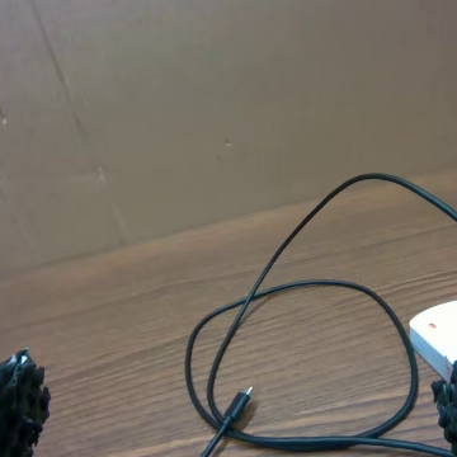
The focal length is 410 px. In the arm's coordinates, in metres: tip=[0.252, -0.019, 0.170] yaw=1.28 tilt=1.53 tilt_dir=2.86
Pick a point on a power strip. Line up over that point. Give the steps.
Power strip: at (447, 325)
Going straight down, the gripper lands: below the image
Offset right in the image ≈ 0.114 m
Offset up in the image ≈ 0.174 m
Image right, in the arm's axes = (cos(yaw), sin(yaw)) = (cos(1.28), sin(1.28)) = (0.287, 0.958)
Image up, in the arm's axes = (-sin(yaw), cos(yaw)) = (-0.958, 0.287)
Move = offset right · image right + offset up · image up = 0.114 · (0.287, 0.958) + 0.174 · (-0.958, 0.287) = (-0.134, 0.159) m
New position = tip + move = (0.252, -0.019) + (-0.134, 0.159) = (0.118, 0.140) m
Distance to move = √((-0.134)² + 0.159²) = 0.208 m
Lined up already (within 0.02 m)? 0.208 ≥ 0.02, so no
